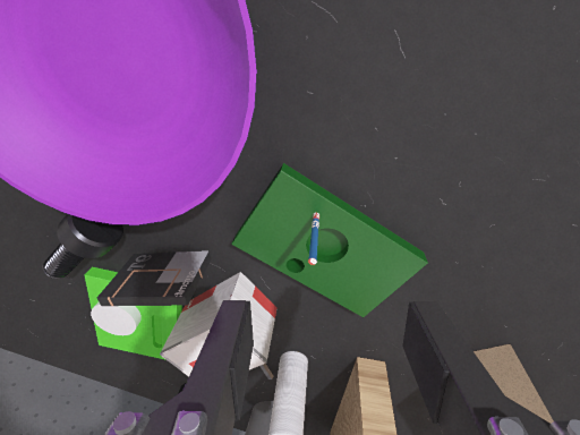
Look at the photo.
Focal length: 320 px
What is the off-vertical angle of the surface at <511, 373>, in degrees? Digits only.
0

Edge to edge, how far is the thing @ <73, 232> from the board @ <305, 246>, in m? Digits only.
0.084

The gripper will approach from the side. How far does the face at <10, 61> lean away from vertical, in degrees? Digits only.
61

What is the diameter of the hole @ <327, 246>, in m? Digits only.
0.030

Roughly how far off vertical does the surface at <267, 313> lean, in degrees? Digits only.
0

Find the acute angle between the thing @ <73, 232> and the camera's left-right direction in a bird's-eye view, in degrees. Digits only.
42

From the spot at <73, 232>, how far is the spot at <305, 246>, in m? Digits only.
0.157

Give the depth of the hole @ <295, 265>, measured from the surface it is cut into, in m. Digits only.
0.011

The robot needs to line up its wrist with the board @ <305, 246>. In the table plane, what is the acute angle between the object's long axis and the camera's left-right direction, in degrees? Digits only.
32

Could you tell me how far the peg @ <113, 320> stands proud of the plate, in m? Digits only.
0.009

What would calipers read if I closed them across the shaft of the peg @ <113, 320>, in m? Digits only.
0.040

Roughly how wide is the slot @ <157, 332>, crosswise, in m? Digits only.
0.009

